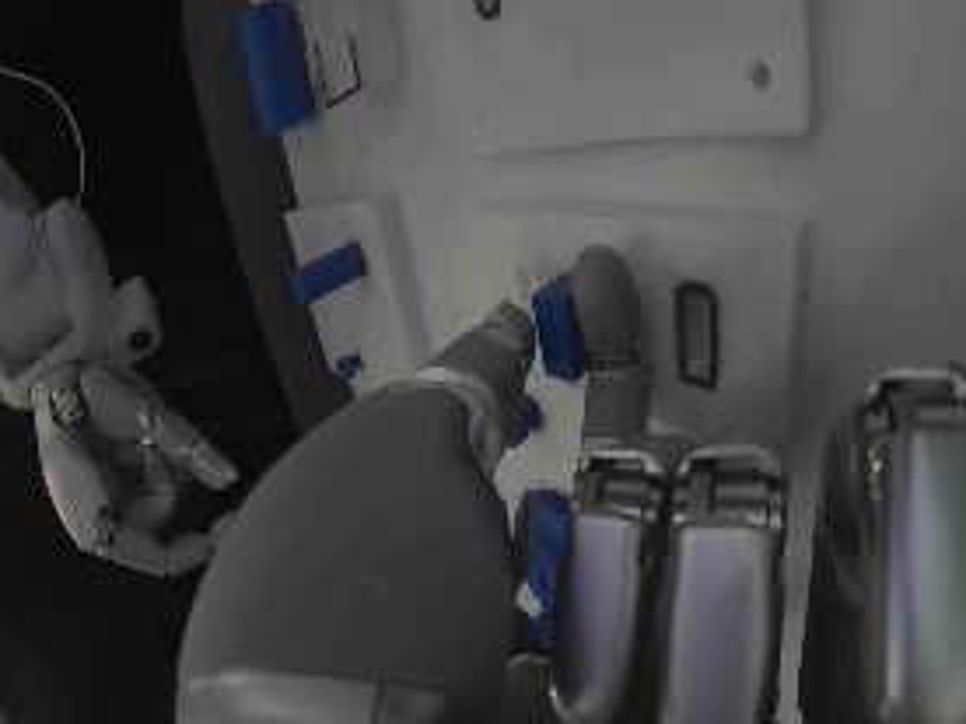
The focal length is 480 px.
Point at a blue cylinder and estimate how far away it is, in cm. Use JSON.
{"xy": [267, 36], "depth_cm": 20.5}
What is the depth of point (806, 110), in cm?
7.9
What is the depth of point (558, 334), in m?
0.132
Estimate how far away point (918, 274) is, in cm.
8.0
